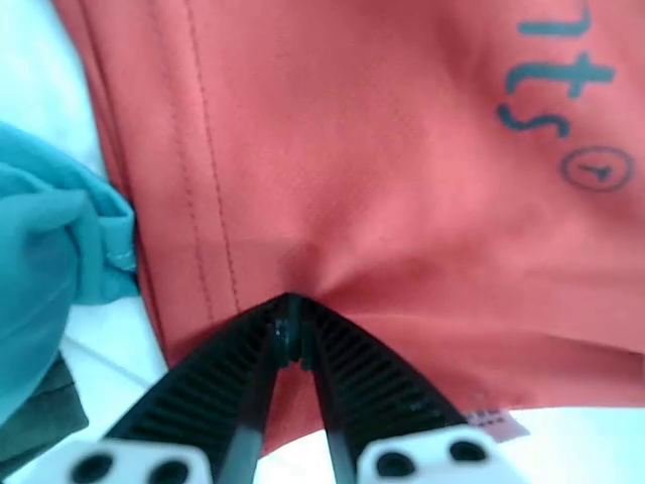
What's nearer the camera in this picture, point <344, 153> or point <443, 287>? point <344, 153>
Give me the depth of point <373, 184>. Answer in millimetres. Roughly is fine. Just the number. 112
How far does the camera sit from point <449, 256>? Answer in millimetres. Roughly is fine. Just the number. 124
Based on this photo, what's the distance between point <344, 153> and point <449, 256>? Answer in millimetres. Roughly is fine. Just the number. 42
